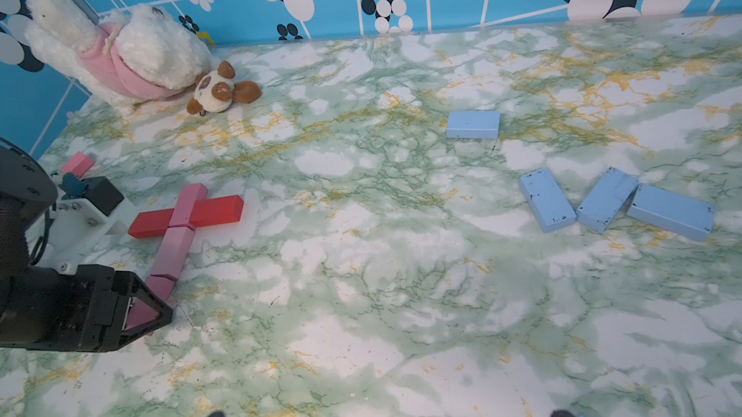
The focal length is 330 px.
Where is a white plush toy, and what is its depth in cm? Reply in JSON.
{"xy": [148, 52], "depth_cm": 45.8}
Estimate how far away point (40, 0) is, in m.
0.412
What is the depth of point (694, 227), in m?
0.286
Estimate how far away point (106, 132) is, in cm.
55.8
